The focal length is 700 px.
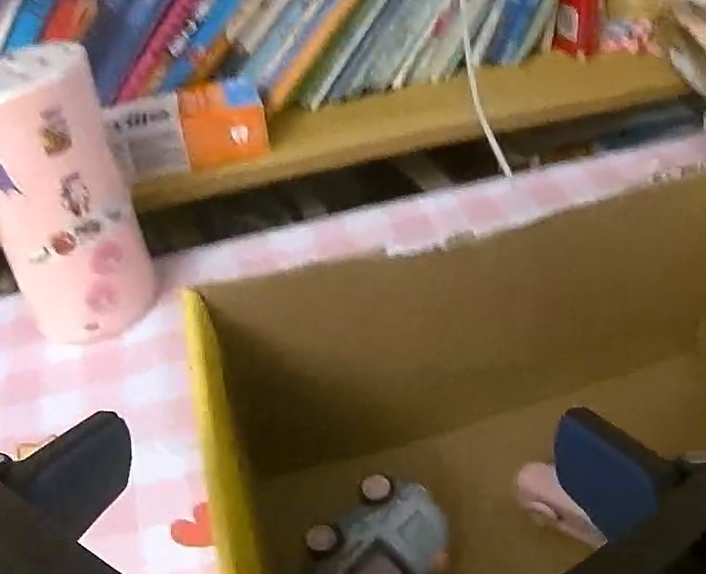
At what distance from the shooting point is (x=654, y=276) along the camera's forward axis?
30.2cm

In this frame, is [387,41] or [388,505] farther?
[387,41]

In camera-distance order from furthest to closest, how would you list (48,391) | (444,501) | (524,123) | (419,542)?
(524,123) > (48,391) > (444,501) > (419,542)

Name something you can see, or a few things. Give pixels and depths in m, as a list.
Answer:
- grey-blue toy truck (390, 544): 0.250 m
- open cardboard box (437, 315): 0.282 m

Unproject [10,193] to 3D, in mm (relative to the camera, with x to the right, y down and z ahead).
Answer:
(-185, -49, 343)

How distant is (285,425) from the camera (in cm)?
30.0

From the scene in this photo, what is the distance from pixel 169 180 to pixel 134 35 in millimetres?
112

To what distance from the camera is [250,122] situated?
47.5cm

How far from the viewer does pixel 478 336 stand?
0.970ft

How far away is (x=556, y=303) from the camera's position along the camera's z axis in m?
0.30

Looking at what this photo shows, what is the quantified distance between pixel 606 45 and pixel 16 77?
49.9 centimetres

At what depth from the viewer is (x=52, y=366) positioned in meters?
0.40

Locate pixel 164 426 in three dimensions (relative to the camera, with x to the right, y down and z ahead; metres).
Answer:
(-0.099, 0.075, 0.356)

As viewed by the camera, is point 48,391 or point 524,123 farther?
point 524,123

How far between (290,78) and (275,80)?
0.46 inches

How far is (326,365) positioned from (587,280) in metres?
0.12

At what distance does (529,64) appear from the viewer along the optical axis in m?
0.57

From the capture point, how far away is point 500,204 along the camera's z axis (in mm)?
489
